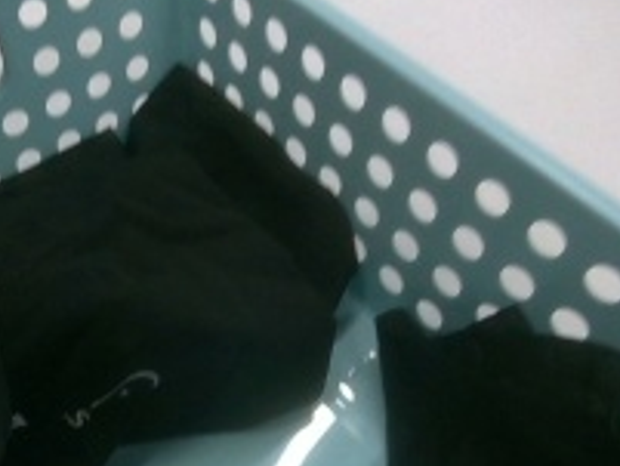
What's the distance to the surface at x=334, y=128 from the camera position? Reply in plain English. The camera is separated from the surface at x=334, y=128 by 18.5 cm.
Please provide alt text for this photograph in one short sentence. Dark fabric items rest in a blue-green basket with round holes in its sides.
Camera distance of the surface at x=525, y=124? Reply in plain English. The depth of the surface at x=525, y=124 is 29.1 cm.
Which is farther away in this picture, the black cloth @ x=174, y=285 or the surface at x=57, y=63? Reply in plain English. Out of the black cloth @ x=174, y=285 and the surface at x=57, y=63, the one further from the camera is the surface at x=57, y=63.
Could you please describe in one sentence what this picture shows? The picture shows a close view into a perforated blue-green plastic basket containing black cloth items, one of which bears a small light-coloured marking, with a pale surface visible outside the basket.
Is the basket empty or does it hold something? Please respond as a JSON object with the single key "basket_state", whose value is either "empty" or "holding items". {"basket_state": "holding items"}
